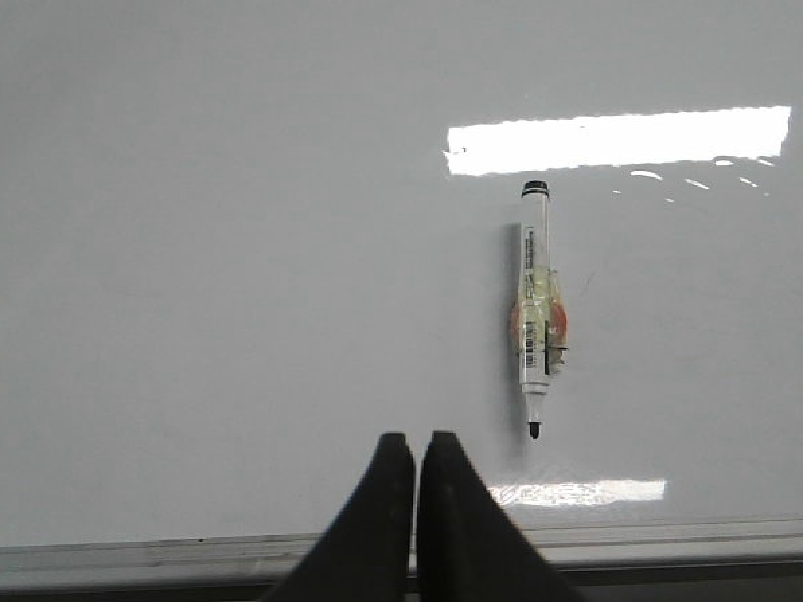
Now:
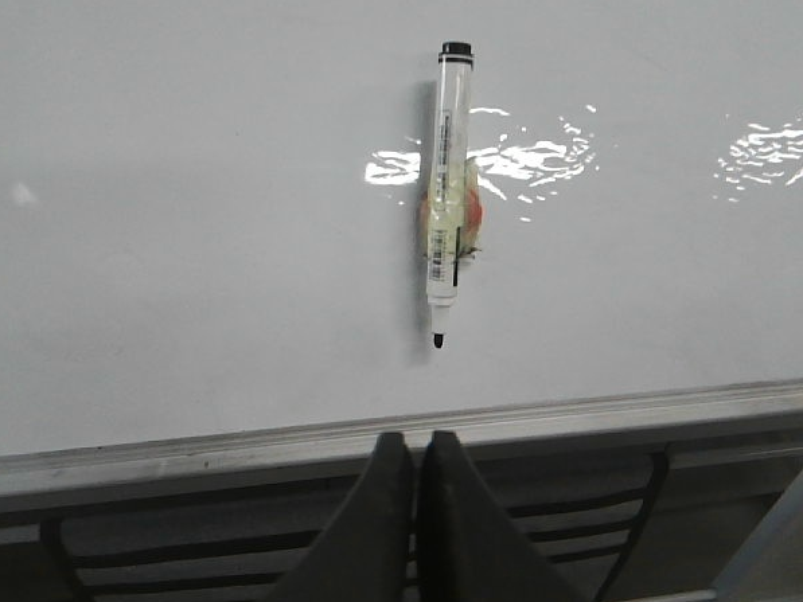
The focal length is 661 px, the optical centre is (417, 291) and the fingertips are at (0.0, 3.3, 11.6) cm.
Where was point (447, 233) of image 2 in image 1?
[536, 324]
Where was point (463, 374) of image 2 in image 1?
[561, 481]
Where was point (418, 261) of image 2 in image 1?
[511, 366]
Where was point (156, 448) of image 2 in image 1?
[254, 543]
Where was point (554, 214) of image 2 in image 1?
[633, 330]
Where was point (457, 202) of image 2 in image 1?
[544, 298]
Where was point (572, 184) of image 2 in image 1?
[646, 306]
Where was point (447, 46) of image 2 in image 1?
[527, 185]
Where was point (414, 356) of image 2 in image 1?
[511, 460]
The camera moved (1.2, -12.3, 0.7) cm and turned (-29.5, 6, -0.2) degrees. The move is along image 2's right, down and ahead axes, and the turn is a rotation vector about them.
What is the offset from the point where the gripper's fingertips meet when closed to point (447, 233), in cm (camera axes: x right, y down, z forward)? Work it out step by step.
Same point in image 1: (536, 324)
Lens distortion: small
Corrected for the turn = (536, 324) rotated by (29.5, -6, 0.2) degrees = (474, -38)
Shift in y = -38 - 233 = -271 px
Pixels from centre = -38 - 291 = -329 px
Depth = (focal length * move down - pixels from centre * move ahead) / shift = (661 * (-12.3) - (-329) * 0.7) / (-271) = (-8130.3 - (-230.3)) / (-271) = -7900 / (-271) = 29.2 cm
Right of the camera = (x - centre x) * depth / focal length = (447 - 417) * 29.2 / 661 = 1.3 cm
Down from the camera = (y - centre y) * depth / focal length = (233 - 291) * 29.2 / 661 = -2.6 cm
From the fingertips = (right, down, depth) - fingertips = (1.3, -2.6, 29.2) - (0.0, 3.3, 11.6) = (1.3, -5.9, 17.6) cm
Would the fingertips close on that exact spot? no
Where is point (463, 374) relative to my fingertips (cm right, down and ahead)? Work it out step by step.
Same point in image 1: (561, 481)
Lens distortion: small
Corrected for the turn = (561, 481) rotated by (29.5, -6, 0.2) degrees = (487, 133)
Shift in y = 133 - 374 = -241 px
Pixels from centre = 133 - 291 = -158 px
Depth = (focal length * move down - pixels from centre * move ahead) / shift = (661 * (-12.3) - (-158) * 0.7) / (-241) = (-8130.3 - (-110.6)) / (-241) = -8019.7 / (-241) = 33.3 cm
Right of the camera = (x - centre x) * depth / focal length = (463 - 417) * 33.3 / 661 = 2.3 cm
Down from the camera = (y - centre y) * depth / focal length = (374 - 291) * 33.3 / 661 = 4.2 cm
From the fingertips = (right, down, depth) - fingertips = (2.3, 4.2, 33.3) - (0.0, 3.3, 11.6) = (2.3, 0.9, 21.7) cm
Would the fingertips close on that exact spot? no
